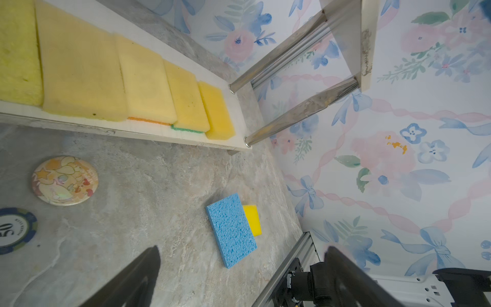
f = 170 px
[request] Suppose a lens blur is added that grows stronger with distance from the camera. Which of the yellow sponge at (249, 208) or the round badge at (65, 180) would be more blurred?
[reply] the yellow sponge
[request] Panning which way, left or right, would bring the round badge through the centre of the view before it exits?
[reply] left
[request] For someone standing in front of the camera and facing it, is the round badge to their left or right?
[reply] right
[request] If a fog effect that thickens with distance were added to this image, which of the round badge or the yellow sponge would look more washed out?
[reply] the yellow sponge
